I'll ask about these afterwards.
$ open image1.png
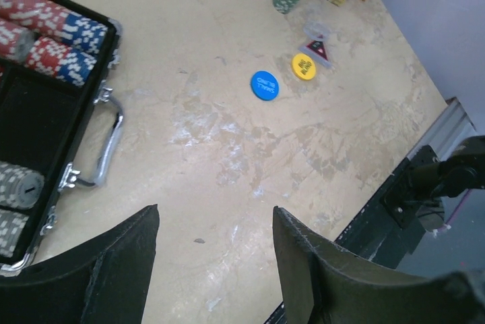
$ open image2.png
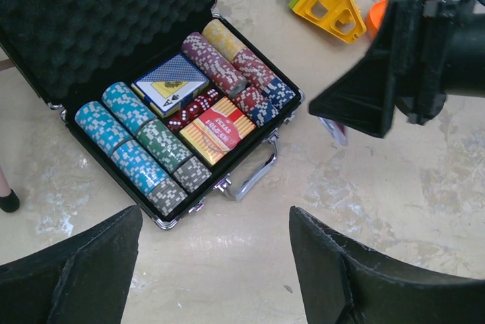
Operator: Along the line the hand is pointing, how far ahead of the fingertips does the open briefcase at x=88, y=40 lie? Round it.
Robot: 25 centimetres.
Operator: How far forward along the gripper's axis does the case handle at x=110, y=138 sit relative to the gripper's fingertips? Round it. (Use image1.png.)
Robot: 17 centimetres.
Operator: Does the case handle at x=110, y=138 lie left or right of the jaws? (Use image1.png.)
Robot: Left.
